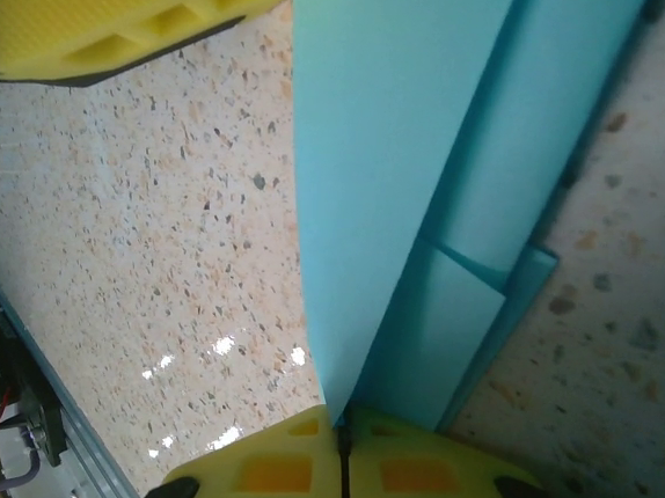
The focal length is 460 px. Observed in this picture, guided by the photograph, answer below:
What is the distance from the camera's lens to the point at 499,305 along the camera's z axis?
0.061 metres

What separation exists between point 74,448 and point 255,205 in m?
0.299

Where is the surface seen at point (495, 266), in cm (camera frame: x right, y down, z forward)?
(2.2, 0.2, 6.0)

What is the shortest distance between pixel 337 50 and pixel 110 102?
0.098m

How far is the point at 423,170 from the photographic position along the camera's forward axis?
0.204 feet

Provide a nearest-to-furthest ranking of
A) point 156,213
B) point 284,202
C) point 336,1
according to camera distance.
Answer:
1. point 336,1
2. point 284,202
3. point 156,213

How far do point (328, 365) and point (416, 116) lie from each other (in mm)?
47

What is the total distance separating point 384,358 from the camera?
7.7 cm

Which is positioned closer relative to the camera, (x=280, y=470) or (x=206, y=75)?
(x=280, y=470)

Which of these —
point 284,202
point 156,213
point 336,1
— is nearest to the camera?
point 336,1

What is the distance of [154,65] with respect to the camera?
0.378ft

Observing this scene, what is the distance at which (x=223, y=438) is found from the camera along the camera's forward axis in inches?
5.48

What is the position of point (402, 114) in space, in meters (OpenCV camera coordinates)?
(0.010, -0.018, 0.062)

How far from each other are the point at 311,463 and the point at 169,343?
98 millimetres

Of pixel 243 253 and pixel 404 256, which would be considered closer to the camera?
pixel 404 256

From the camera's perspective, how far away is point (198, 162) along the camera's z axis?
111mm

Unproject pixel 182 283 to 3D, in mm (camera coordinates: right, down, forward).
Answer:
(-44, 10, 133)

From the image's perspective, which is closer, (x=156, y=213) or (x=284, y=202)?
(x=284, y=202)

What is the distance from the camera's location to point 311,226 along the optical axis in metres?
0.080

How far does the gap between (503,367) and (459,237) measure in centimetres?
2.1

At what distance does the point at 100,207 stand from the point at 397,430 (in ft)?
0.450

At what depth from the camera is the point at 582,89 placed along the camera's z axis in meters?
0.049

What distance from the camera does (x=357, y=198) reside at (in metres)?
0.071
